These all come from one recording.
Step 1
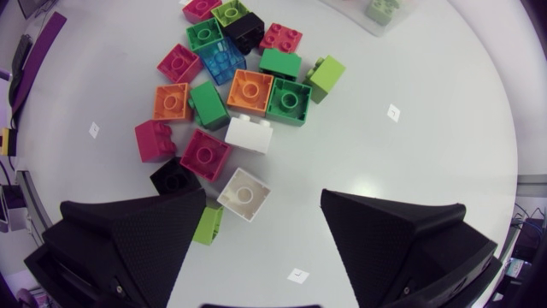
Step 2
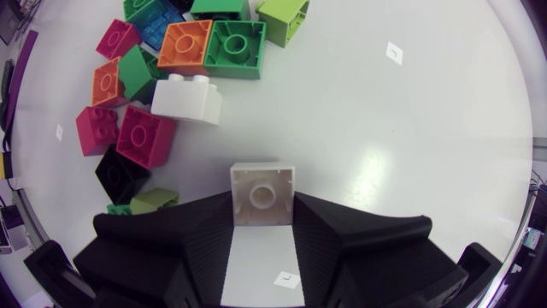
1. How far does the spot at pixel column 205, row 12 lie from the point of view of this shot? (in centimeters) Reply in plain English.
Somewhere near 9.0 cm.
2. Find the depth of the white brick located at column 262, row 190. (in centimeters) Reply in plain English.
9.8 cm, roughly.
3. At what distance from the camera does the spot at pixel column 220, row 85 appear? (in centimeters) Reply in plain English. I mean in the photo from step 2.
Roughly 12.0 cm.
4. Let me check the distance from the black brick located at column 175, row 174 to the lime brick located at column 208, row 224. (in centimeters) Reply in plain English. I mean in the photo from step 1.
About 4.8 cm, straight-line.
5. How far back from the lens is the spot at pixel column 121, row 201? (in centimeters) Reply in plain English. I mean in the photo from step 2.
I'd say 10.4 cm.
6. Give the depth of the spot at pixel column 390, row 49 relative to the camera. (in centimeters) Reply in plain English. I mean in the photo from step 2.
The spot at pixel column 390, row 49 sits about 11.7 cm away.
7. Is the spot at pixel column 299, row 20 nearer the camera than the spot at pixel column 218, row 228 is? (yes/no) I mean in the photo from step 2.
No.
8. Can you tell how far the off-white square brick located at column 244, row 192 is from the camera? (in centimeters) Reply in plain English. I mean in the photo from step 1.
Its depth is about 14.5 cm.
